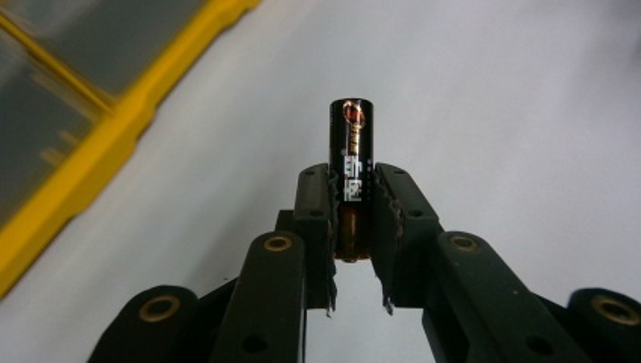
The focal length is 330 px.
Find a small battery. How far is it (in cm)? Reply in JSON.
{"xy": [349, 109], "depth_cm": 8.9}
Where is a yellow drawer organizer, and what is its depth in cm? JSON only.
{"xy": [99, 55], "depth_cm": 17.6}
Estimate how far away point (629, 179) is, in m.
0.227
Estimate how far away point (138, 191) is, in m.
0.214
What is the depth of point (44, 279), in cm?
19.6
